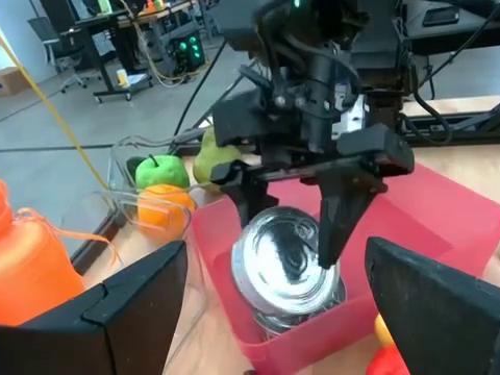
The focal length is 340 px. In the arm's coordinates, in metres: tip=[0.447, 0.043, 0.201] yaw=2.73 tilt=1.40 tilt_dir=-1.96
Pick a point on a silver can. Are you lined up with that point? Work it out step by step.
Silver can: at (286, 265)
Going straight down, the gripper lands: below the image
Offset right in the image ~ 0.003 m
Offset up in the image ~ 0.114 m
Image right, in the arm's axes = (cos(yaw), sin(yaw)) = (cos(2.73), sin(2.73)) = (-0.916, 0.400)
Image up, in the arm's axes = (-sin(yaw), cos(yaw)) = (-0.400, -0.916)
Move = offset right * image right + offset up * image up = 0.003 * (-0.916, 0.400) + 0.114 * (-0.400, -0.916) = (-0.048, -0.103) m
New position = tip + move = (0.447, 0.043) + (-0.048, -0.103) = (0.399, -0.060) m
Distance to move = sqrt((-0.048)**2 + (-0.103)**2) = 0.114 m
Lined up (within 0.02 m)? 0.114 >= 0.02, so no
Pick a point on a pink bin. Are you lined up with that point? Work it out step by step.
Pink bin: at (449, 213)
Going straight down, the gripper lands: below the image
Offset right in the image ~ 0.173 m
Offset up in the image ~ 0.197 m
Image right, in the arm's axes = (cos(yaw), sin(yaw)) = (cos(2.73), sin(2.73)) = (-0.916, 0.400)
Image up, in the arm's axes = (-sin(yaw), cos(yaw)) = (-0.400, -0.916)
Move = offset right * image right + offset up * image up = 0.173 * (-0.916, 0.400) + 0.197 * (-0.400, -0.916) = (-0.237, -0.111) m
New position = tip + move = (0.447, 0.043) + (-0.237, -0.111) = (0.210, -0.068) m
Distance to move = sqrt((-0.237)**2 + (-0.111)**2) = 0.262 m
Lined up (within 0.02 m)? 0.262 >= 0.02, so no
